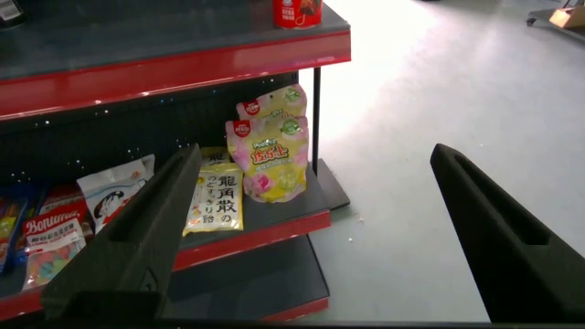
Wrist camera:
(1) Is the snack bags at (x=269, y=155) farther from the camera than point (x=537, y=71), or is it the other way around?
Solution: point (x=537, y=71)
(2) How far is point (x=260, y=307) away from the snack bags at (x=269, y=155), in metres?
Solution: 0.622 m
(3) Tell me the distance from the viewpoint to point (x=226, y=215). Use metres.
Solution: 0.719 m
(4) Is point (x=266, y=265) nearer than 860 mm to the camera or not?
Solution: no
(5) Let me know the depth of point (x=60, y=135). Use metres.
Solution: 0.712 m
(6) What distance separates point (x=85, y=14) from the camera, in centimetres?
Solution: 46.3 cm
